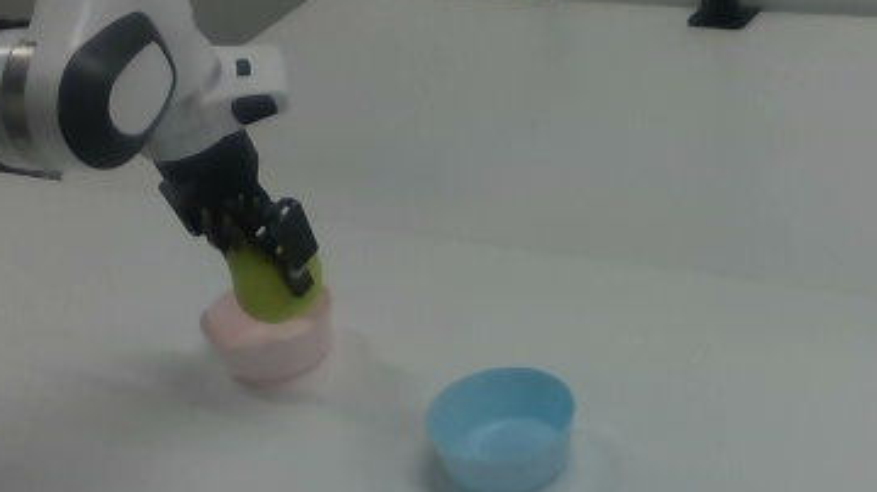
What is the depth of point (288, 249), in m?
1.180
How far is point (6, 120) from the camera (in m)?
0.987
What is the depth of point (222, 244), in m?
1.260
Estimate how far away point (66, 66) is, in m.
0.971
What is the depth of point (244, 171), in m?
1.155
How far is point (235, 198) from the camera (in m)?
1.168
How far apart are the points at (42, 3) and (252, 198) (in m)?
0.237
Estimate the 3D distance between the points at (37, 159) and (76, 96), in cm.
6.2
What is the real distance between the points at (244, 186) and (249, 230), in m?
0.045
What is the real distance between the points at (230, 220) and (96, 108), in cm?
22.1
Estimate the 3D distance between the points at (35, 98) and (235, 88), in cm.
16.6
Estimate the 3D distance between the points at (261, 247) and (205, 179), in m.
0.084
